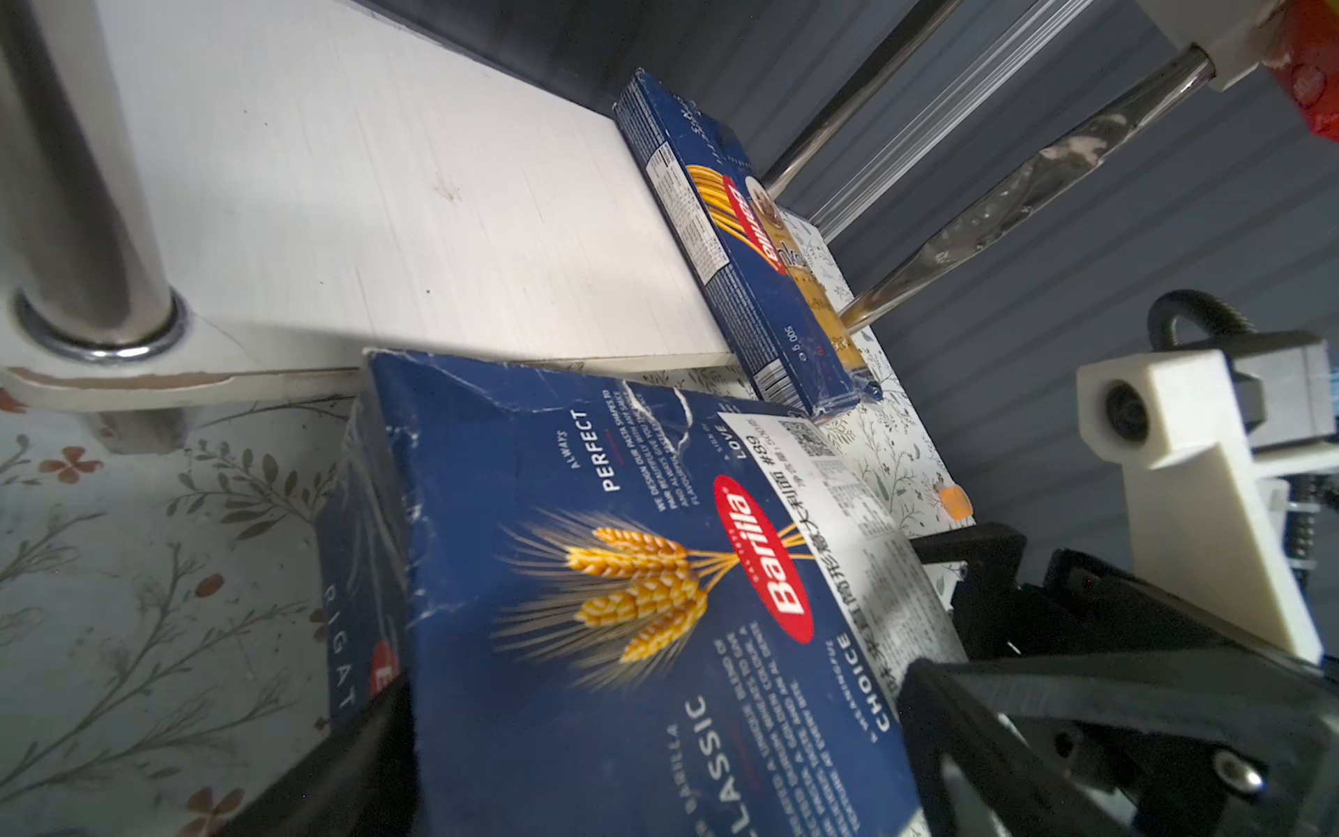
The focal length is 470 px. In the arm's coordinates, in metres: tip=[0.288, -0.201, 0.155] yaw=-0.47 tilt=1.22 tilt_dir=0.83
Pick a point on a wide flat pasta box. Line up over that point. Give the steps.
Wide flat pasta box: pixel (615, 580)
Where the gripper would land: (654, 694)
Error right in the image ≈ -0.008 m
Error up in the image ≈ 0.022 m
Image right, in the arm's axes = (cos(yaw), sin(yaw)) = (cos(-0.47), sin(-0.47)) = (0.892, -0.453)
Image up, in the arm's axes = (-sin(yaw), cos(yaw)) = (0.453, 0.892)
Move = error right × image right + error up × image up = -0.008 × (0.892, -0.453) + 0.022 × (0.453, 0.892) = (0.003, 0.023) m
Goal = tip + move = (0.288, -0.201) + (0.003, 0.023) = (0.291, -0.178) m
Distance to move = √(0.003² + 0.023²) = 0.023 m
Lined up to begin with (within 0.02 m)? 0.023 ≥ 0.02, so no
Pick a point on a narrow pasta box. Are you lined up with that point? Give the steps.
Narrow pasta box: pixel (740, 238)
Where the gripper would land: (654, 694)
Error right in the image ≈ 0.083 m
Error up in the image ≈ 0.262 m
Image right, in the arm's axes = (cos(yaw), sin(yaw)) = (cos(-0.47), sin(-0.47)) = (0.892, -0.453)
Image up, in the arm's axes = (-sin(yaw), cos(yaw)) = (0.453, 0.892)
Move = error right × image right + error up × image up = 0.083 × (0.892, -0.453) + 0.262 × (0.453, 0.892) = (0.193, 0.196) m
Goal = tip + move = (0.288, -0.201) + (0.193, 0.196) = (0.481, -0.005) m
Distance to move = √(0.193² + 0.196²) = 0.275 m
Lined up (within 0.02 m)? 0.275 ≥ 0.02, so no
